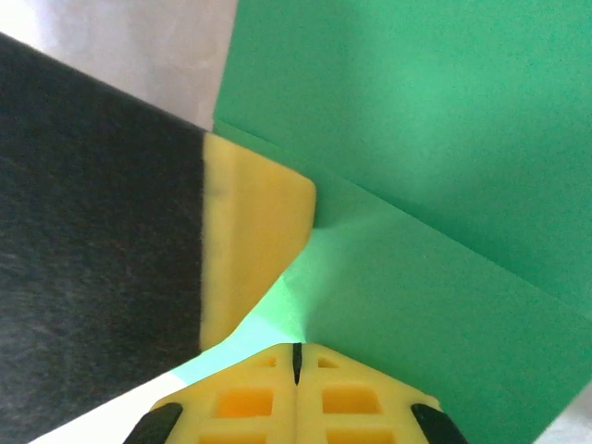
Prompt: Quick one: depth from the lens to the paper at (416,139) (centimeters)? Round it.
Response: 8

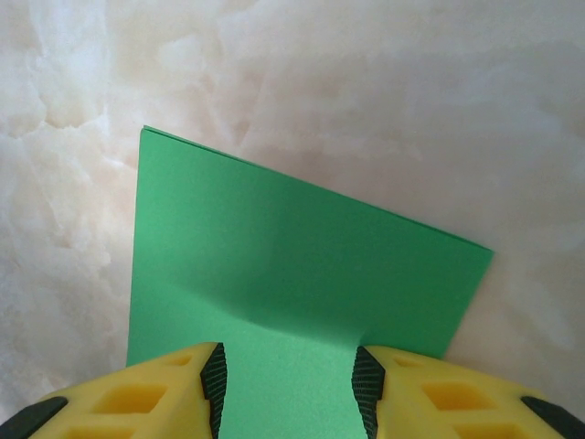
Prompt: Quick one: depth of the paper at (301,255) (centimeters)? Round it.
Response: 9

